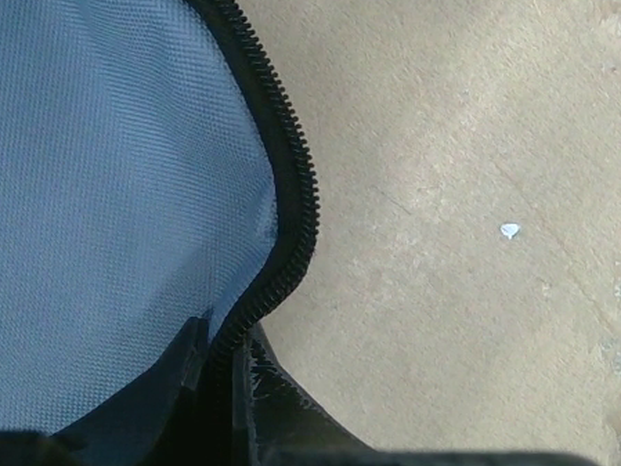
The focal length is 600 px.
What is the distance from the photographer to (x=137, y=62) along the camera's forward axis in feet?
0.468

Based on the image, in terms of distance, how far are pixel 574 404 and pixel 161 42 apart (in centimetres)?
17.0

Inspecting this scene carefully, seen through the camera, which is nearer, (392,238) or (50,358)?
(50,358)

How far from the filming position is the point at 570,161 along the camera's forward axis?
194 mm

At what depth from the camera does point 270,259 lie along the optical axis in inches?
5.43

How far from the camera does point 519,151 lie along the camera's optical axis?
190 millimetres

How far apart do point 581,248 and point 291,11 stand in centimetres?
11.7

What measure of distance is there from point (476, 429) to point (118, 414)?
0.465 ft

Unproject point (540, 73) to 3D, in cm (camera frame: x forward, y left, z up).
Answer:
(18.9, -7.0, 4.9)

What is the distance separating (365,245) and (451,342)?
0.137 ft

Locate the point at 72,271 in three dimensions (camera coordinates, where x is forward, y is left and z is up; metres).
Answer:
(0.150, 0.062, -0.010)

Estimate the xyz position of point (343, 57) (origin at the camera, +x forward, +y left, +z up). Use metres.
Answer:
(0.177, -0.009, 0.052)

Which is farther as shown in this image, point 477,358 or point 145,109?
point 477,358

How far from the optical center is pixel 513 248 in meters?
0.192

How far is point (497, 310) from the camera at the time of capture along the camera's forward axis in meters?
0.193

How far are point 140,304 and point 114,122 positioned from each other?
0.048 metres

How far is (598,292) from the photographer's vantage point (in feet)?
0.653

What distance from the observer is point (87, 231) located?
0.490 feet

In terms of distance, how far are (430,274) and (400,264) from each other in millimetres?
10

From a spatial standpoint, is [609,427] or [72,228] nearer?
[72,228]

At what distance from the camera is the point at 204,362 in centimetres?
11.0
